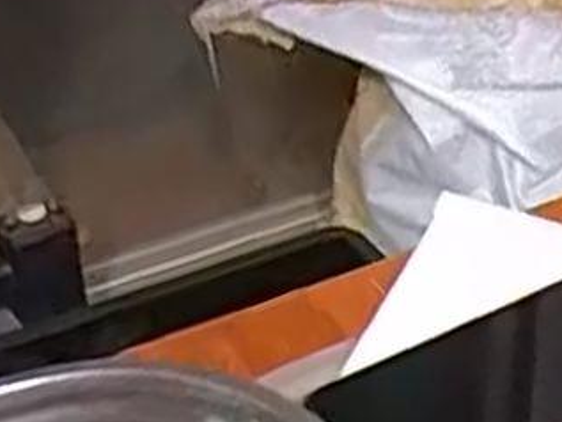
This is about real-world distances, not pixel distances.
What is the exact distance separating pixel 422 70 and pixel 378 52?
5.5cm

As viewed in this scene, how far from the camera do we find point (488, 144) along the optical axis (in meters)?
1.194

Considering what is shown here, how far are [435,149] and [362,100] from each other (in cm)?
12.9

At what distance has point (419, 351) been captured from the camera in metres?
0.555

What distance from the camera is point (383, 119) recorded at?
49.82 inches

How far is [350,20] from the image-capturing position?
1.225m

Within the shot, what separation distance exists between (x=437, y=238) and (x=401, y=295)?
0.037m

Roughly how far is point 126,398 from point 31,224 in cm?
77.4

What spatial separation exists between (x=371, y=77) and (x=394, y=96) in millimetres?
69

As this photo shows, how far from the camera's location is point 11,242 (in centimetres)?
125.7

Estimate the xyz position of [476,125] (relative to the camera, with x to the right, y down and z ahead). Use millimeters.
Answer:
(187, -83, 1180)

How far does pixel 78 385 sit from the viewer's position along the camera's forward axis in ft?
1.619

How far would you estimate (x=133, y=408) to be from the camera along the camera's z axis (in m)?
0.494

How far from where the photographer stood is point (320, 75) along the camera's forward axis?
138.6cm

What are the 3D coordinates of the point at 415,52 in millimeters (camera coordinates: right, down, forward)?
(134, -159, 1235)

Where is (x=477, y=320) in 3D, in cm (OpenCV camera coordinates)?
(9.2, 5.1, 57.4)

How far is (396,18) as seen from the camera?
121.7 cm

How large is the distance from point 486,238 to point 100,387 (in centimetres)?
20.6
